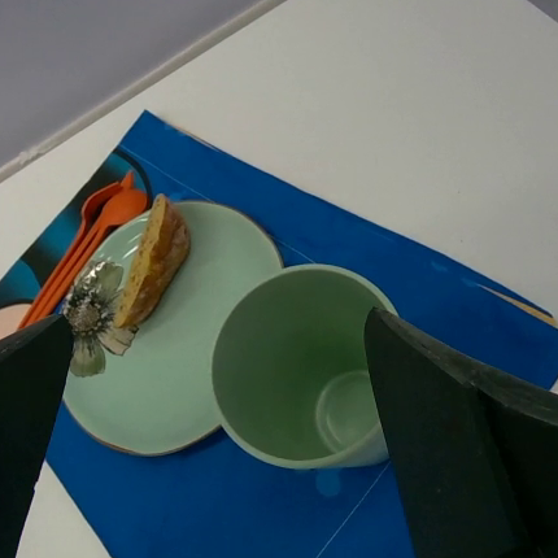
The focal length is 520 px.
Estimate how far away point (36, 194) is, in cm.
54.1
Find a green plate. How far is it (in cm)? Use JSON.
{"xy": [149, 405], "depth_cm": 36.8}
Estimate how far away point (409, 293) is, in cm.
33.3
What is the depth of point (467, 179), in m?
0.355
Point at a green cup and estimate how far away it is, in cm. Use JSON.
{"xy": [291, 382], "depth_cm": 29.2}
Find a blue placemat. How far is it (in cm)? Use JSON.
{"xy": [201, 505], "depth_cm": 32.8}
